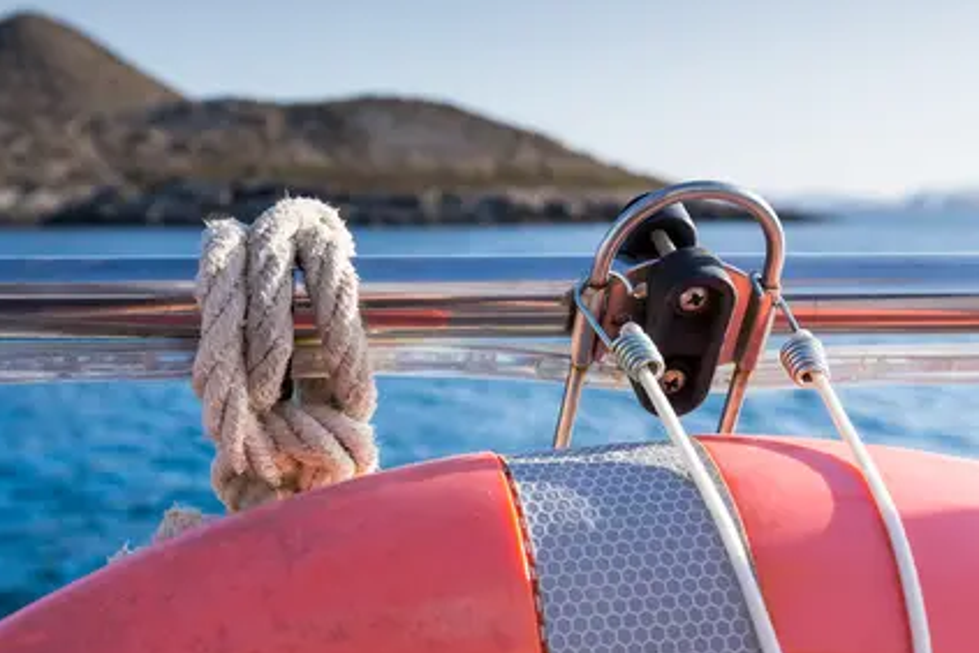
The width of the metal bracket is 0.053 metres.
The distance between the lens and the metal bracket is 0.369 metres.
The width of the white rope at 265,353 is 0.039 metres.
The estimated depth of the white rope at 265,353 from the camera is 0.364 metres.
